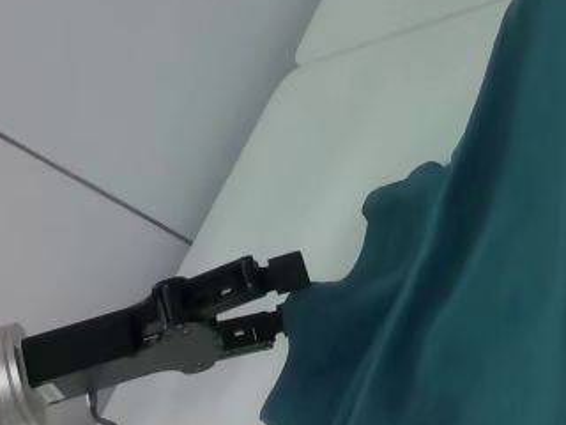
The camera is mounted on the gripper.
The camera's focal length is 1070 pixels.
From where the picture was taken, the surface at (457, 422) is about 46.2 centimetres away.
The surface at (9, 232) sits 87.6 centimetres from the camera.
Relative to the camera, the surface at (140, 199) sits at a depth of 91.9 centimetres.
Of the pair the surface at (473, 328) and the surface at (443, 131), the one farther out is the surface at (443, 131).
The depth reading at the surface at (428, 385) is 49.2 centimetres.
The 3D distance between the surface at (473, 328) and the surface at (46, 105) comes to 49.9 centimetres.
